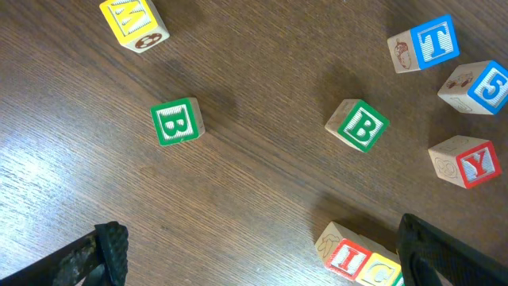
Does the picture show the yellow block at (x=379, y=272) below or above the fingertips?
below

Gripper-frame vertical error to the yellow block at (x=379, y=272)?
down 118mm

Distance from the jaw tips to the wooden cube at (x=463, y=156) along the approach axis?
104mm

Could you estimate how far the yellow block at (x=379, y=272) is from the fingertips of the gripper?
175mm

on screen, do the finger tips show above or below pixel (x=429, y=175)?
below

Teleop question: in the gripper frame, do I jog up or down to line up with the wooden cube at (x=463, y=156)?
down

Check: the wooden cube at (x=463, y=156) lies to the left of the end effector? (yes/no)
no

